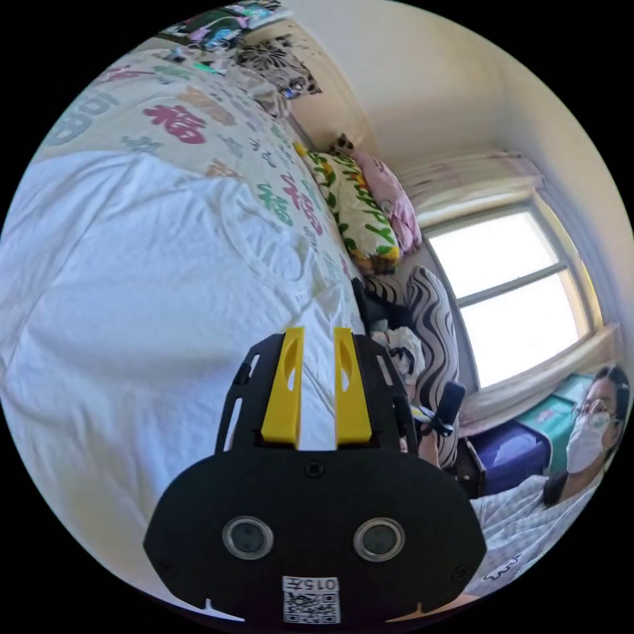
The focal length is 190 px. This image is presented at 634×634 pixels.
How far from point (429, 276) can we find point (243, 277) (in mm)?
1219

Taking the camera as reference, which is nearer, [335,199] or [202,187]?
[202,187]

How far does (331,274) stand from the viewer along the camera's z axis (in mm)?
602

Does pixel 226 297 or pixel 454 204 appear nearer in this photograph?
pixel 226 297

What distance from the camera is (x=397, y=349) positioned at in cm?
71.2

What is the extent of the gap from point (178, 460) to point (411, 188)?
238.3cm

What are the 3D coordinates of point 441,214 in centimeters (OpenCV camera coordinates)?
(127.2, -114.9, 151.0)

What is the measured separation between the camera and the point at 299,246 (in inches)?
16.94

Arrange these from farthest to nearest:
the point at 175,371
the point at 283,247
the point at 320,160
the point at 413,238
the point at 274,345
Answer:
the point at 413,238 > the point at 320,160 > the point at 283,247 > the point at 175,371 > the point at 274,345

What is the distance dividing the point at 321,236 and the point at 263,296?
47.1 centimetres

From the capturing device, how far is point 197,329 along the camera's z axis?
0.531 ft

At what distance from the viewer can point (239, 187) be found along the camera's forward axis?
10.94 inches

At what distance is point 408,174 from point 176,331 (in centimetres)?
249.0

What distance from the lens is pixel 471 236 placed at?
151.8 cm

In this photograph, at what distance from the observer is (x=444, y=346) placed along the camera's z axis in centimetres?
81.1

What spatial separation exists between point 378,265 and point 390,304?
1.220 feet

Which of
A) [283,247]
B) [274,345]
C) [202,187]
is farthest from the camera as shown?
[283,247]

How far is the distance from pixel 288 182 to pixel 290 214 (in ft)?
0.665

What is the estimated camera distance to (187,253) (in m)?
0.168

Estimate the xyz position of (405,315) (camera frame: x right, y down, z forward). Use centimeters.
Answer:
(46.9, -4.4, 96.2)

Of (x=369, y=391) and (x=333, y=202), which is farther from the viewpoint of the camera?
(x=333, y=202)

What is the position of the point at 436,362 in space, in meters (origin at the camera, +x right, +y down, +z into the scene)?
(0.535, 0.183, 0.754)

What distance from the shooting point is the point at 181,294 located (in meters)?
0.154
